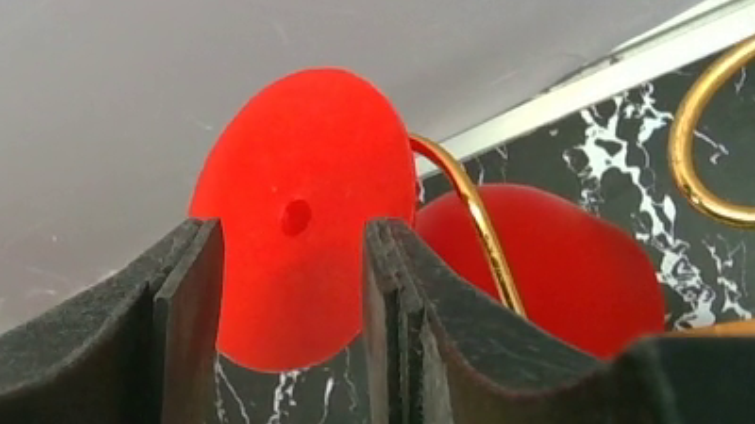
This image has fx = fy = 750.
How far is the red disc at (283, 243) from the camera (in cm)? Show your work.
Physical span ≈ 7.2 cm
Edge pixels: (231, 357), (360, 80)
Span in the image = sqrt((360 - 231)^2 + (357 - 80)^2) = 306 px
Distance = focal length * physical span / span in the image = 750 * 7.2 / 306 = 17.6 cm
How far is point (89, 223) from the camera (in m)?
0.593
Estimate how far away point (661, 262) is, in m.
0.441
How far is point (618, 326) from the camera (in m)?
0.243
